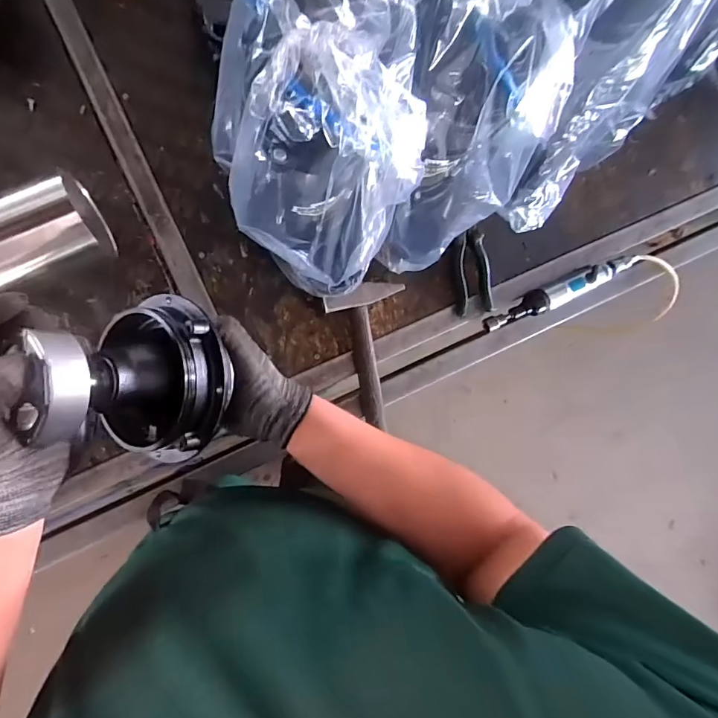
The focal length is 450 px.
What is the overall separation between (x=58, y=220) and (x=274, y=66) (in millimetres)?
354

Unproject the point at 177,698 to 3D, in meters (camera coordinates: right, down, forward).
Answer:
(-0.099, 0.184, 0.241)

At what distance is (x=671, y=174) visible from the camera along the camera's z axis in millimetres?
783

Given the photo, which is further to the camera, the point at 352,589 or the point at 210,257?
the point at 210,257

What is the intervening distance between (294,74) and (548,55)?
21.8 centimetres

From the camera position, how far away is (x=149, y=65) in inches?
24.68

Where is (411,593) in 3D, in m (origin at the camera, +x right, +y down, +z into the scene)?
(0.030, 0.139, 0.269)

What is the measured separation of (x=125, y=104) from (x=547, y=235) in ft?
2.236

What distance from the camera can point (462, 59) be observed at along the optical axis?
1.175 ft

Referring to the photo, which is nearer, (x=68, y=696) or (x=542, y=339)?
(x=68, y=696)

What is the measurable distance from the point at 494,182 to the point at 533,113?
8.0 cm

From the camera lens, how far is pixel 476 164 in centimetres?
45.3

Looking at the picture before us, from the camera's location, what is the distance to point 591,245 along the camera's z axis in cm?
79.1

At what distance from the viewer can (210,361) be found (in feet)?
1.169

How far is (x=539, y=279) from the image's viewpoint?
747 mm

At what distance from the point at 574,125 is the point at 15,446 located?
61.4cm

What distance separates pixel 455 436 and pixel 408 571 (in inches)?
58.27

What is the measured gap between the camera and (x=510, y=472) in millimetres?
1738

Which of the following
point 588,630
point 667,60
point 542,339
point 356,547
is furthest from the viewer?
point 542,339

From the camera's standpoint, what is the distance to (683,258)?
836mm

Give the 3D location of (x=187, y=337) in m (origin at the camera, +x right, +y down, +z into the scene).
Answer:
(-0.137, -0.017, 0.348)

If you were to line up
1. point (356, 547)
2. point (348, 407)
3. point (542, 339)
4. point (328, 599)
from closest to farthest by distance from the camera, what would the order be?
point (328, 599) → point (356, 547) → point (348, 407) → point (542, 339)

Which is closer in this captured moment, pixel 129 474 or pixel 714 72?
pixel 129 474
